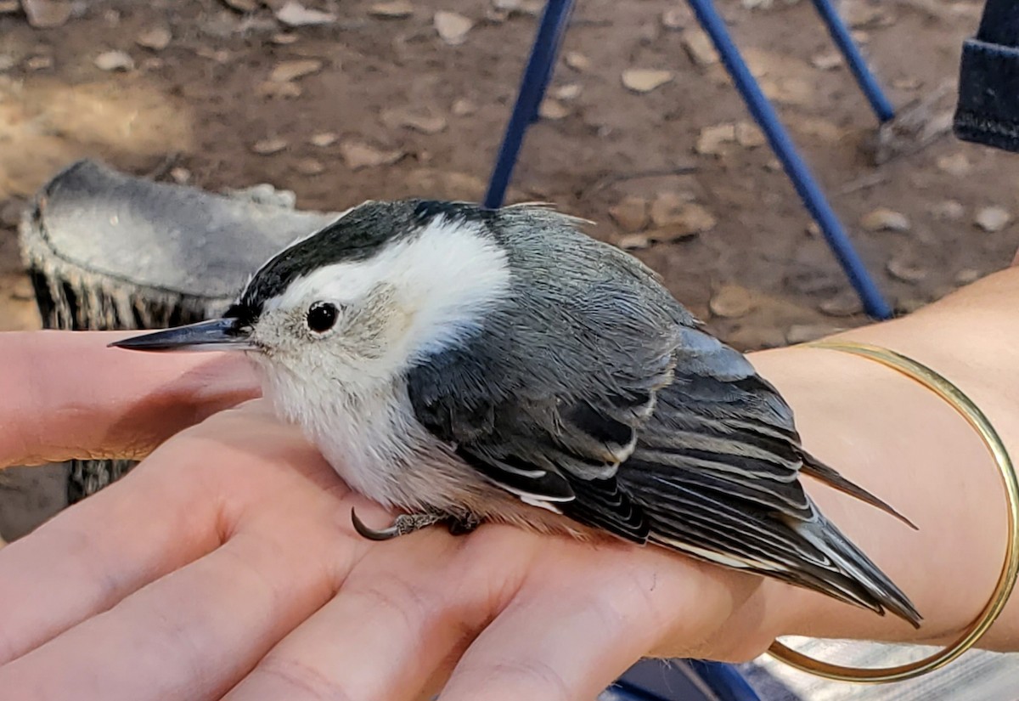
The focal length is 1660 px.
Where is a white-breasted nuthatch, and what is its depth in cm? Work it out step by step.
Location: (530, 389)
Endpoints: (255, 279), (915, 609)
Span in pixels = sqrt((915 - 255)^2 + (609 - 279)^2) = 738 px
True span: about 10.4 cm
Distance = focal length * true span / span in pixels = 1660 * 10.4 / 738 = 23.4 cm
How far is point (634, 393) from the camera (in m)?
0.23
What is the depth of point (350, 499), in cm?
24.3
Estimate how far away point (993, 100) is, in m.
0.29
